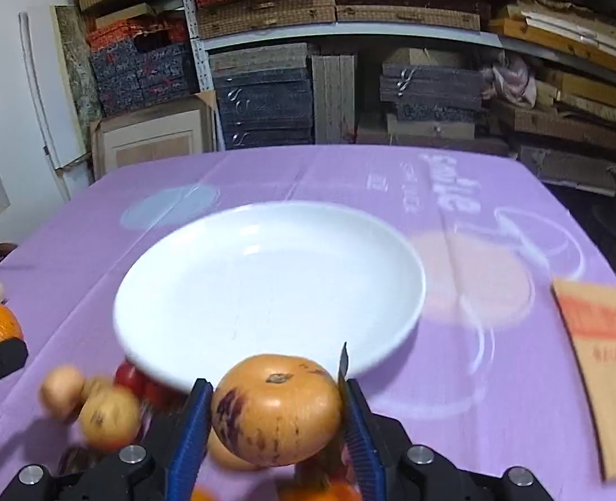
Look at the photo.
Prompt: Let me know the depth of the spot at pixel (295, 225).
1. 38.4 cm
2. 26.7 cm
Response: 1.

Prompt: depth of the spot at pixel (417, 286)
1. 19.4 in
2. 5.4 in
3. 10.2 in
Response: 3.

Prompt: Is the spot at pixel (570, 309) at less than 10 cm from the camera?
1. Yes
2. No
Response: 2.

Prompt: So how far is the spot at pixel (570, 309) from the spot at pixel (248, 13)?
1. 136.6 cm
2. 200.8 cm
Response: 1.

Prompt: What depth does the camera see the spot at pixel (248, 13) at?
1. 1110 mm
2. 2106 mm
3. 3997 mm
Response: 1.

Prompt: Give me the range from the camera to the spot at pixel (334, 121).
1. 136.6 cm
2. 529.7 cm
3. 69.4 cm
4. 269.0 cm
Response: 1.

